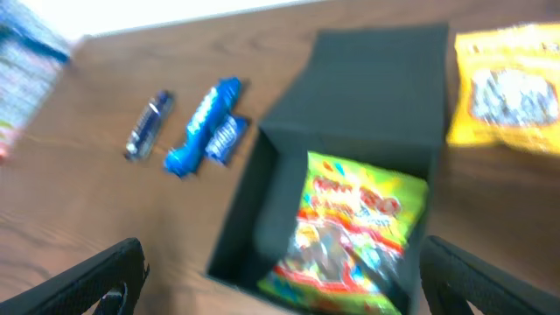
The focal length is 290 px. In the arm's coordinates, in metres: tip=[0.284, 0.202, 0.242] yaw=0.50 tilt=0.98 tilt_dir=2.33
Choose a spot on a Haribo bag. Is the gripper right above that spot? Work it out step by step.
Haribo bag: pixel (362, 199)
Where the gripper would land: (358, 294)
Gap right in the picture ≈ 0.016 m
Gap up in the picture ≈ 0.095 m
Picture right, in the arm's axes = (cos(yaw), sin(yaw)) = (cos(0.50), sin(0.50)) = (0.878, 0.479)
Picture up, in the arm's axes = (-sin(yaw), cos(yaw)) = (-0.479, 0.878)
Move = gap right × picture right + gap up × picture up = 0.016 × (0.878, 0.479) + 0.095 × (-0.479, 0.878) = (-0.031, 0.091) m
Target = tip + move = (0.284, 0.202) + (-0.031, 0.091) = (0.253, 0.293) m
Distance to move = √((-0.031)² + 0.091²) = 0.096 m
Lined up (within 0.02 m)? 0.096 ≥ 0.02, so no
